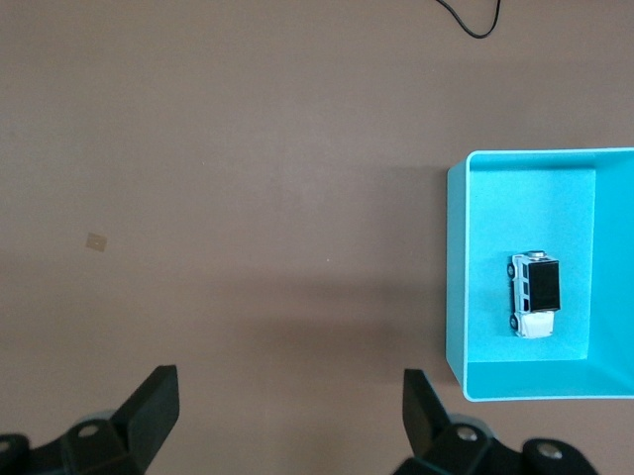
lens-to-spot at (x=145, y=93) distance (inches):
22.1
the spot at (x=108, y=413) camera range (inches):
23.6
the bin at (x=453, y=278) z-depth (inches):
21.3
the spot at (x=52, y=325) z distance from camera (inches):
23.2
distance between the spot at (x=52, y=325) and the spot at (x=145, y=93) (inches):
15.1
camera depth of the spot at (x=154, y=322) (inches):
23.1
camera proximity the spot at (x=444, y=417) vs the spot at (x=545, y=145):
spot at (x=444, y=417)
